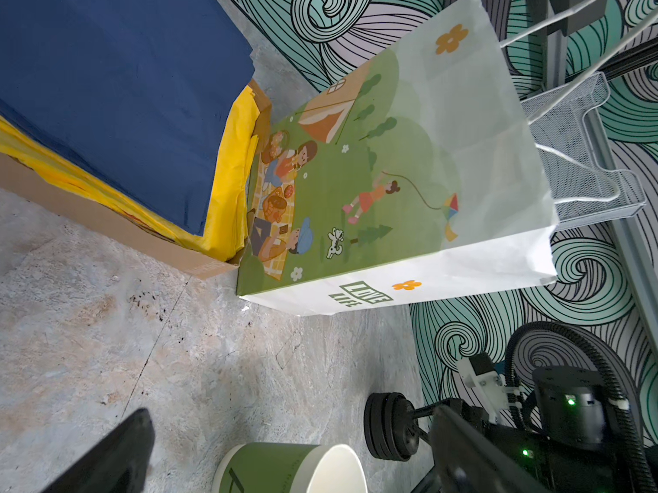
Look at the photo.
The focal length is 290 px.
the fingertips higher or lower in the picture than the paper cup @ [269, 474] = higher
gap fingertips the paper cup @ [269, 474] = 0.163 m
